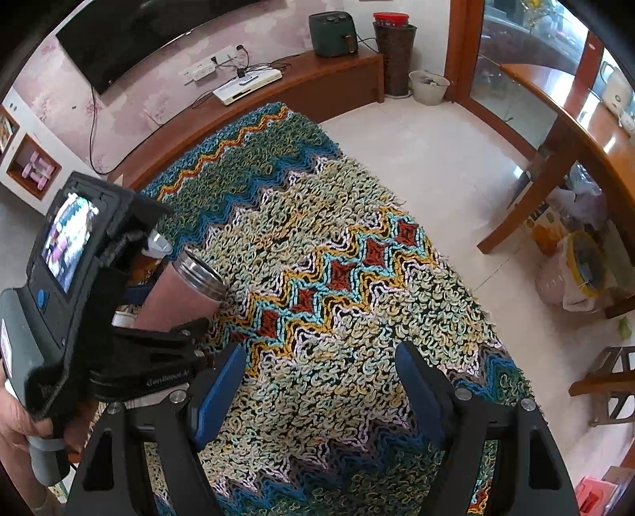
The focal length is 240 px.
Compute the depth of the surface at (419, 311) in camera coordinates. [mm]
Approx. 206mm
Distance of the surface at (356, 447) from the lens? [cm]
Approx. 17.9cm
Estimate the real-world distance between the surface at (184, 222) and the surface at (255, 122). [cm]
Approx. 20.3cm
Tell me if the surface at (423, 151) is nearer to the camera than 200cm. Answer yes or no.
Yes
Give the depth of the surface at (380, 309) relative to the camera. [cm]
Approx. 21.2cm
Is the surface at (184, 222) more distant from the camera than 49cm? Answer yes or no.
No
